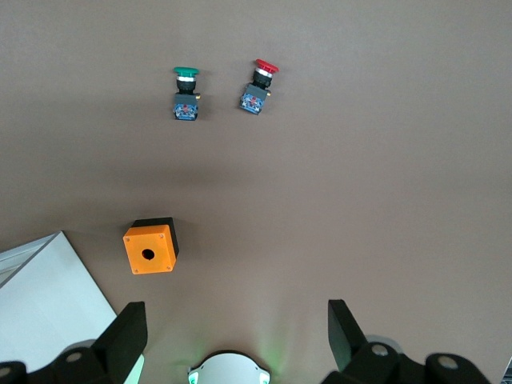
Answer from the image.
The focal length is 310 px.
the orange box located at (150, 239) along-axis distance ahead of gripper (centimeters):
35.8
the orange box lateral displacement relative to the gripper (centimeters; use signs: + is right):
-16.9
